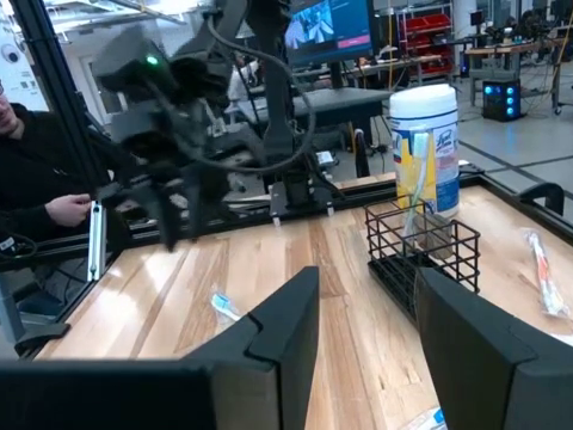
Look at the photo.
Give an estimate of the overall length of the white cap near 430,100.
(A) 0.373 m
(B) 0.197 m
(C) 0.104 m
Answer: (C) 0.104 m
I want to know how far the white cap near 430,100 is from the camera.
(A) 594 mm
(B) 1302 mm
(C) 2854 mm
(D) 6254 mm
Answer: (A) 594 mm
